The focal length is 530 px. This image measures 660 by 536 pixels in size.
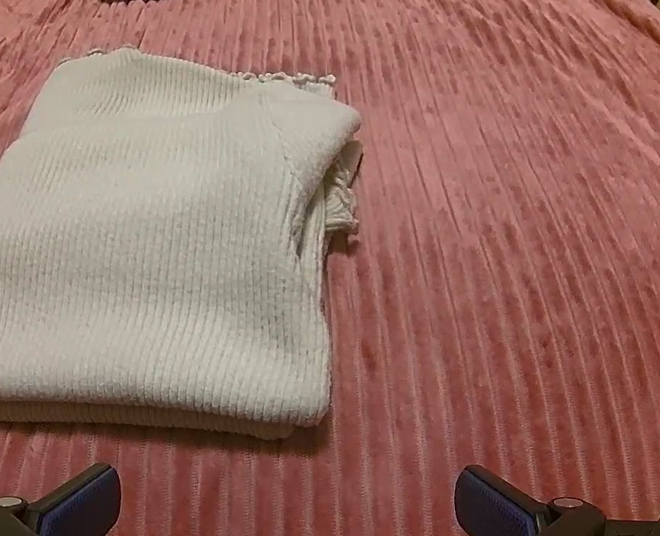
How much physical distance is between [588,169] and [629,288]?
98 millimetres

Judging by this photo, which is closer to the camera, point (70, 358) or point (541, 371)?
point (70, 358)

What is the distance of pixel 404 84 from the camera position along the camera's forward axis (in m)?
0.385

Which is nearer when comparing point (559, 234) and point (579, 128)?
point (559, 234)

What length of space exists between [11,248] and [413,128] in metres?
0.259

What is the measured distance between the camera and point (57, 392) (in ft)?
0.689

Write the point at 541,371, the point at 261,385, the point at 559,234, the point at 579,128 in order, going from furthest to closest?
the point at 579,128
the point at 559,234
the point at 541,371
the point at 261,385

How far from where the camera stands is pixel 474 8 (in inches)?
17.61

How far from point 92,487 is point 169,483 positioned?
116mm

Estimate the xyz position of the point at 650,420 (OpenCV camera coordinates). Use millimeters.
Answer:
(158, 68, 223)

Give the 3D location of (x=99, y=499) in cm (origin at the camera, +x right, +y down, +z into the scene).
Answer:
(-5.3, 5.3, 10.8)

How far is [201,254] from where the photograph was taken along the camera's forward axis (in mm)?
241

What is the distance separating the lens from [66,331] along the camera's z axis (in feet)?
0.729

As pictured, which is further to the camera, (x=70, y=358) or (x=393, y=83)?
(x=393, y=83)

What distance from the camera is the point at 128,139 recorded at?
0.286 m

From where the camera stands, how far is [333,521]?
0.204 metres

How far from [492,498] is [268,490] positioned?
5.08 inches

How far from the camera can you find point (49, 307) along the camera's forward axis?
0.751 ft

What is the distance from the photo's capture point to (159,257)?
0.785 ft

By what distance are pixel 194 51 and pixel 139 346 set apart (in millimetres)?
298

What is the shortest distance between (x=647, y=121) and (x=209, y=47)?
0.365 meters

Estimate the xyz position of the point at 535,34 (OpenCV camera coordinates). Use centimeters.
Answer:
(18.5, -21.4, 43.0)

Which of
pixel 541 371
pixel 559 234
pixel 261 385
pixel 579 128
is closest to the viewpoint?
pixel 261 385
